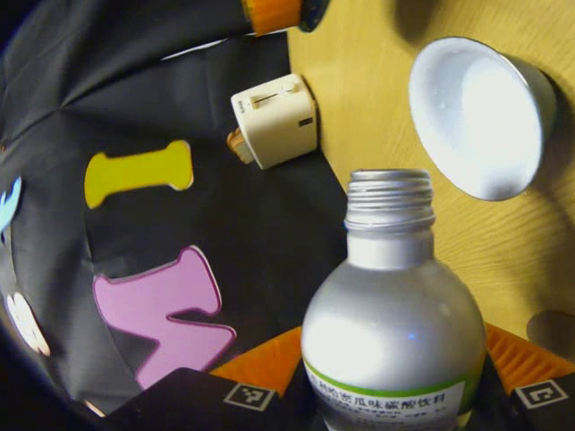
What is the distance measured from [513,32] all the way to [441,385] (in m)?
0.174

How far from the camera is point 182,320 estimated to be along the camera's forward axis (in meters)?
0.457

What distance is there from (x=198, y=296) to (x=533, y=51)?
1.790 ft

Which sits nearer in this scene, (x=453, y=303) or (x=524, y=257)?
(x=453, y=303)

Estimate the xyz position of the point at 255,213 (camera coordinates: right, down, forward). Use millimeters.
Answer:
(-65, -4, 570)

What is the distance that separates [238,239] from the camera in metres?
0.542

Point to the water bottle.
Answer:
[392, 324]

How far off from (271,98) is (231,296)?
1.326 feet

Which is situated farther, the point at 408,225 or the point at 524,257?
the point at 524,257

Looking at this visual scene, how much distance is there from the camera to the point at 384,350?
0.226 feet

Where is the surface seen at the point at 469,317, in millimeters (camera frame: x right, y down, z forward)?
(53, 38, 71)

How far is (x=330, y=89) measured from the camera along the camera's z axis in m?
0.397

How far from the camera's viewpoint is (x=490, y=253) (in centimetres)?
18.2

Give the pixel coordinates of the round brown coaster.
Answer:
(569, 337)

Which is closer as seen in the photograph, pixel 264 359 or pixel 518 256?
pixel 264 359

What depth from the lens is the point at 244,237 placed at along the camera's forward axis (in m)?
0.544

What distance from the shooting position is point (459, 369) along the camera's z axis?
0.212 feet

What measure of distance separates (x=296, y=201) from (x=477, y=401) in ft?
1.732

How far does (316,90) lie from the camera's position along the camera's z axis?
0.472m
